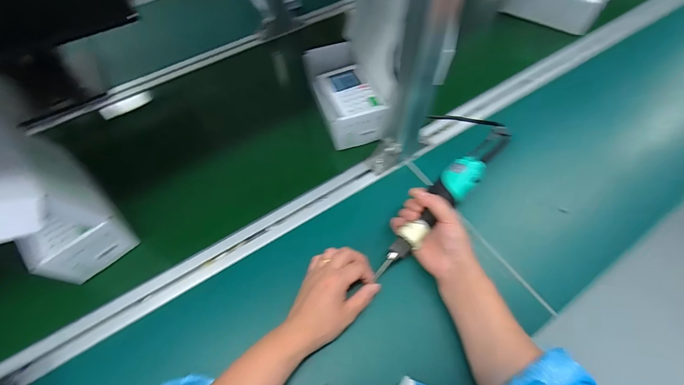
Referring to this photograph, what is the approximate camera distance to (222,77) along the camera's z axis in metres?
0.759

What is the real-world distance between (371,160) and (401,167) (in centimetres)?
5.0

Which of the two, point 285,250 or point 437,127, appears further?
point 437,127

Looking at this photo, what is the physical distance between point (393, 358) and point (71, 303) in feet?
1.782

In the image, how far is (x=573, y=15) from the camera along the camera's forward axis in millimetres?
668

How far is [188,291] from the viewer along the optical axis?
428 mm

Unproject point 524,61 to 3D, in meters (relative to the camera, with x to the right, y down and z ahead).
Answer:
(0.415, -0.297, 0.721)

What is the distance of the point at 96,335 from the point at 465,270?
47.8cm

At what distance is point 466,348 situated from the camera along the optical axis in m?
0.365

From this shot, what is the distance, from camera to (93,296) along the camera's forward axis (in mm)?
543

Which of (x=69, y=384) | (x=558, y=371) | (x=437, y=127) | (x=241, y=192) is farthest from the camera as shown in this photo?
(x=241, y=192)

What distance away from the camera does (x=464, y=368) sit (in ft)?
1.201

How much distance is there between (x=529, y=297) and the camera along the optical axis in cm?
41.1

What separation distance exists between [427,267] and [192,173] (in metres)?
0.466

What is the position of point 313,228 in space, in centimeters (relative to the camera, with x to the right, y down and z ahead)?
(-4.3, 5.5, 47.7)

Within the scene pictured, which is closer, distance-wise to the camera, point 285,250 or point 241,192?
point 285,250

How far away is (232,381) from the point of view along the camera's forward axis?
1.087ft

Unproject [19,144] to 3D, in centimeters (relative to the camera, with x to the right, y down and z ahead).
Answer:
(-40.0, -6.0, 38.5)

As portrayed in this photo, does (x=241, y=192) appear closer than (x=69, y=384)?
No

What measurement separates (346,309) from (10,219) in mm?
360

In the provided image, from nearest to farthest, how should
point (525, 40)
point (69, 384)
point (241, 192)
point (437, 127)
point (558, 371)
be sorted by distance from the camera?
point (558, 371)
point (69, 384)
point (437, 127)
point (241, 192)
point (525, 40)

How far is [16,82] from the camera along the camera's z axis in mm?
598

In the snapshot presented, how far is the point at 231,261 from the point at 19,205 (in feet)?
0.758
